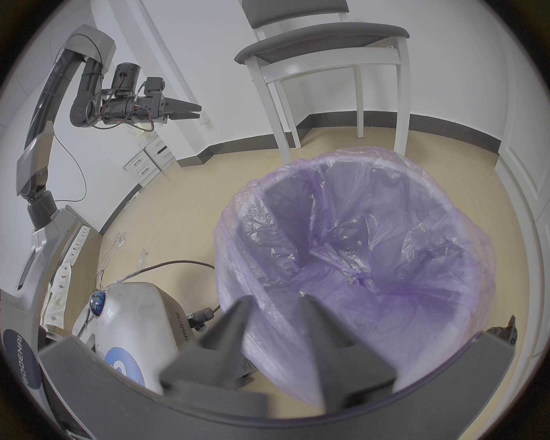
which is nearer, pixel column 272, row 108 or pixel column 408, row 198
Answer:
pixel column 408, row 198
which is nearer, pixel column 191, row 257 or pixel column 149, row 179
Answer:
pixel column 191, row 257
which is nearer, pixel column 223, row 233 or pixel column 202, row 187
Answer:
pixel column 223, row 233
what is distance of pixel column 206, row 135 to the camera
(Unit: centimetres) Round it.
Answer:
102
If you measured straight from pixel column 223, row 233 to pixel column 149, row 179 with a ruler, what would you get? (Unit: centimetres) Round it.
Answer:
255
